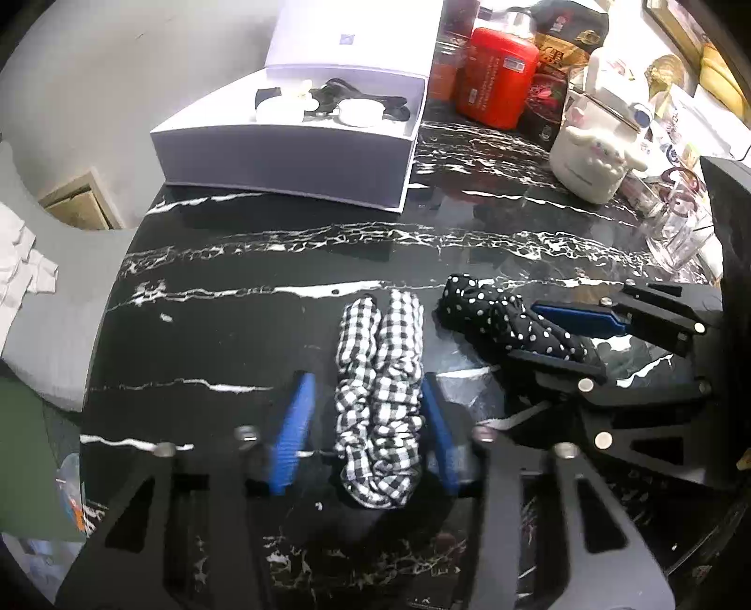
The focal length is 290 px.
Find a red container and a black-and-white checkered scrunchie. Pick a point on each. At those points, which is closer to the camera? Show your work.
Red container: pixel (494, 85), depth ≈ 28.5 cm
Black-and-white checkered scrunchie: pixel (379, 363), depth ≈ 11.4 cm
Depths: 11.4 < 28.5
Closer to the camera: black-and-white checkered scrunchie
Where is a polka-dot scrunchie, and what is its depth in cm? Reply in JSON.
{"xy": [486, 310], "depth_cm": 13.7}
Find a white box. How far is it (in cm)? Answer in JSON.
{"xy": [324, 155], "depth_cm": 17.4}
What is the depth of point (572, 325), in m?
0.131
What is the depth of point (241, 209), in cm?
19.5
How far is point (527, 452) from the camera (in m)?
0.064
